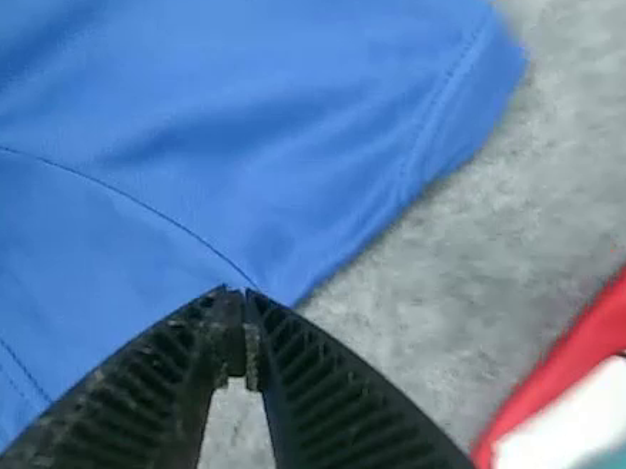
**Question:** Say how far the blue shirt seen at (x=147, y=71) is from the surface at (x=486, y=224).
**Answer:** 5.3in or so.

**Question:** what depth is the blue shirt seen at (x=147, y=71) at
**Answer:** It's 8.5in away.

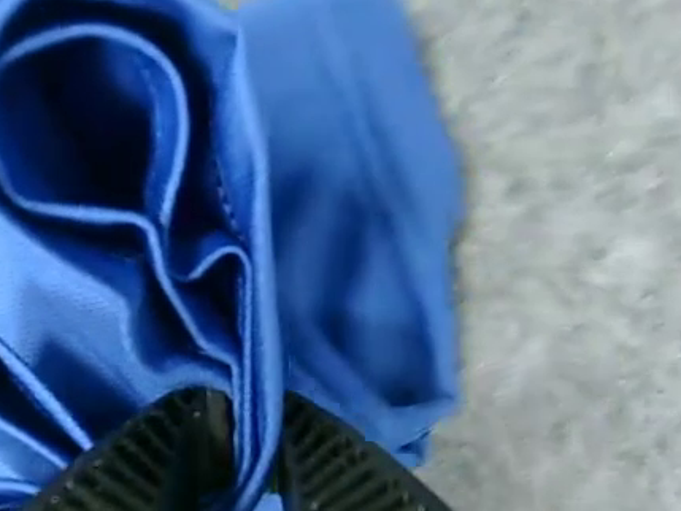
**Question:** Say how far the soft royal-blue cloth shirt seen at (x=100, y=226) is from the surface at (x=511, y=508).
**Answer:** 5.6in or so.

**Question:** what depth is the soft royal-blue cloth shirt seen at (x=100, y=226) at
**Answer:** It's 5.4in away.

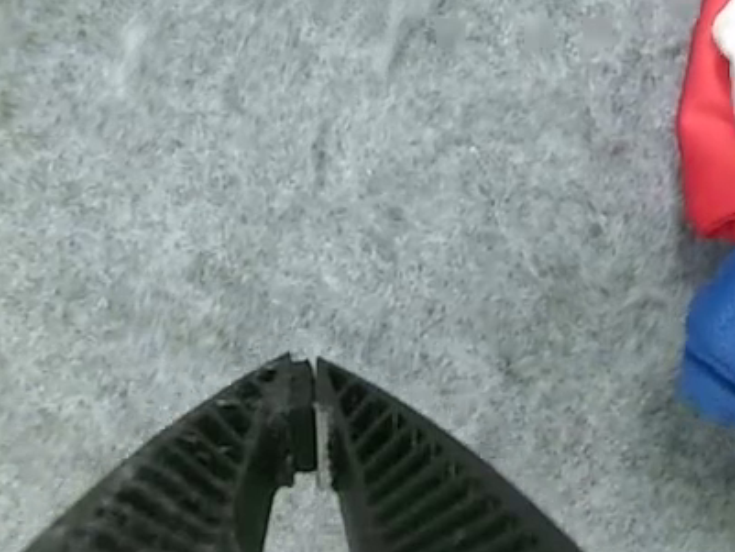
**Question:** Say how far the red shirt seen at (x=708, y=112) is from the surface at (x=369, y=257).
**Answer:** 3.4in or so.

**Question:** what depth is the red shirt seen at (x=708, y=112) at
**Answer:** It's 7.7in away.

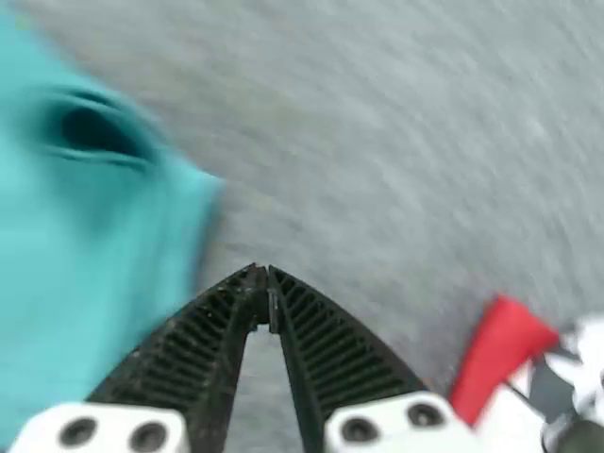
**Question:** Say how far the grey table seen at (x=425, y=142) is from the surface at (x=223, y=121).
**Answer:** 4.0in or so.

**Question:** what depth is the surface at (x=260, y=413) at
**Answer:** It's 7.1in away.

